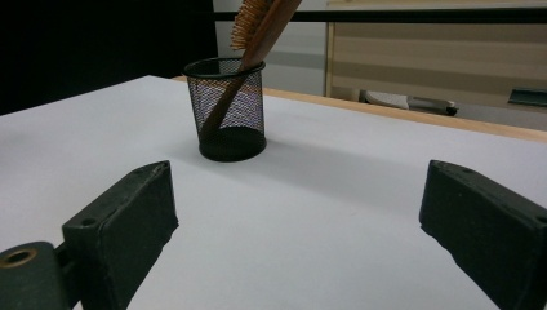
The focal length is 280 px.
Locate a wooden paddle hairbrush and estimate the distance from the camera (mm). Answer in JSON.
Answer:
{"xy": [263, 21], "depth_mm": 242}

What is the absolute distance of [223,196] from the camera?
0.859ft

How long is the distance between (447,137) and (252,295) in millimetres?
305

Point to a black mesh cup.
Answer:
(228, 106)

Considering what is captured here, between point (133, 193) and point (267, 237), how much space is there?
157 millimetres

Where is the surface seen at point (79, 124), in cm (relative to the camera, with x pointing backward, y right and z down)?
(-43.2, -30.0, -4.7)

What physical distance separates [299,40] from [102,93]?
113.4 cm

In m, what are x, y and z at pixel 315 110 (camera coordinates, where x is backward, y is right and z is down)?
(-0.441, 0.067, -0.069)

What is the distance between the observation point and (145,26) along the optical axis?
56.27 inches

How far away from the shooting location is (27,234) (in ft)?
0.753

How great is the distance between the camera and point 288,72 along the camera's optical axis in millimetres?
1596

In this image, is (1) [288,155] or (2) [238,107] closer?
(2) [238,107]

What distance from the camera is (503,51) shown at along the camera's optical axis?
109.3cm

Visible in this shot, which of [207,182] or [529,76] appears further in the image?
[529,76]

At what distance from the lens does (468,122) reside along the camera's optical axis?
0.432m

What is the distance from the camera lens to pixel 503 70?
1123 millimetres

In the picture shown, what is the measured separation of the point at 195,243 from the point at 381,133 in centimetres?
26.6

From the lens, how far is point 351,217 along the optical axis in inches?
9.08
